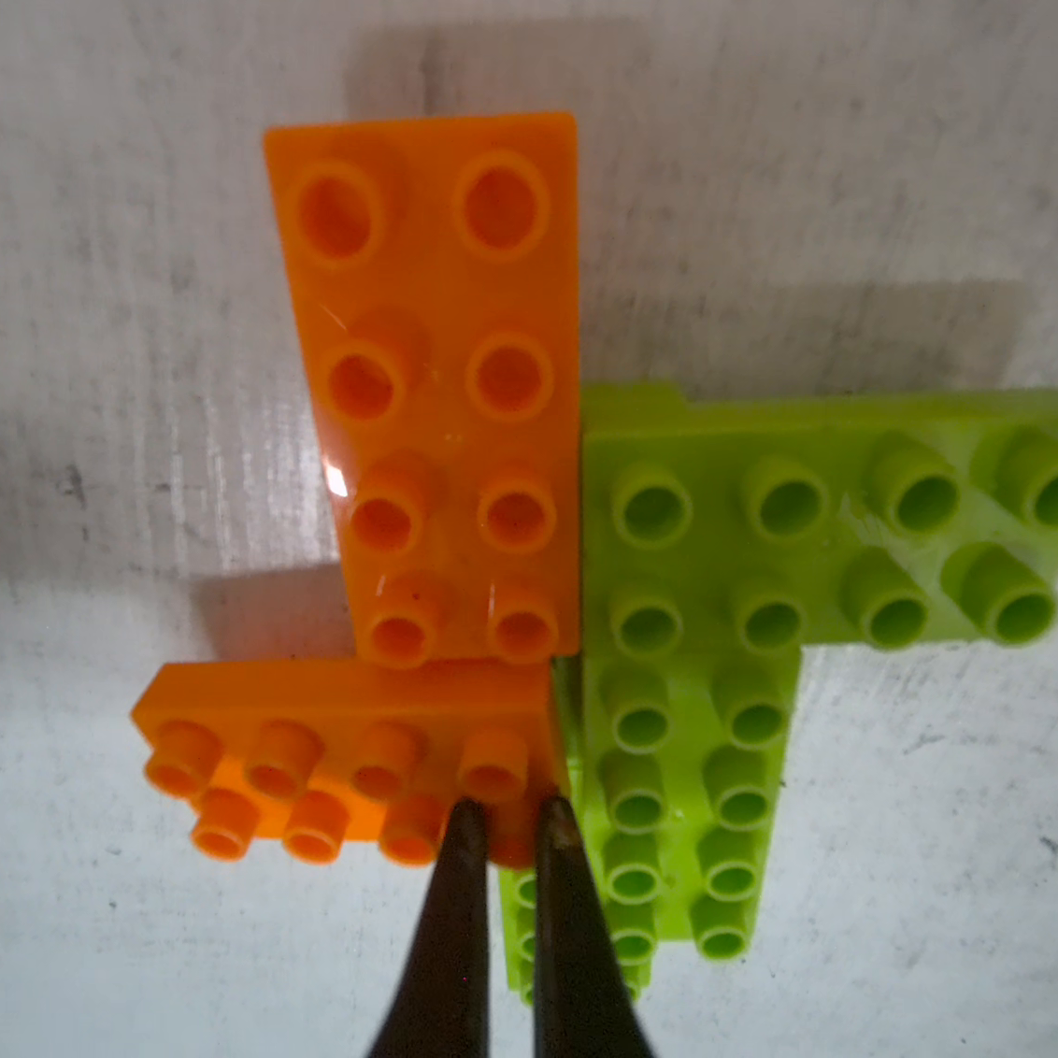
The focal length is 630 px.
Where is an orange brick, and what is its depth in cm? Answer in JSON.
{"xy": [389, 327], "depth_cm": 7.0}
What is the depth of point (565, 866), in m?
0.08
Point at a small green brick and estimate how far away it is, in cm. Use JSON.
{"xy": [781, 526], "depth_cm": 7.6}
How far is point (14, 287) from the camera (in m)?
0.09
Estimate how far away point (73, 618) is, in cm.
11.0
